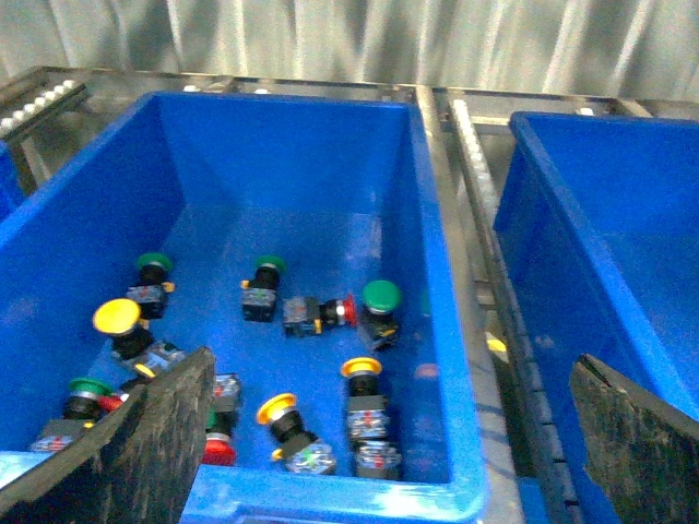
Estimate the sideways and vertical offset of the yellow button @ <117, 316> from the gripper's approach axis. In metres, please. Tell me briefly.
Shift 0.227 m left and 0.173 m down.
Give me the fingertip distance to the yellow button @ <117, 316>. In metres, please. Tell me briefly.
0.383 m away.
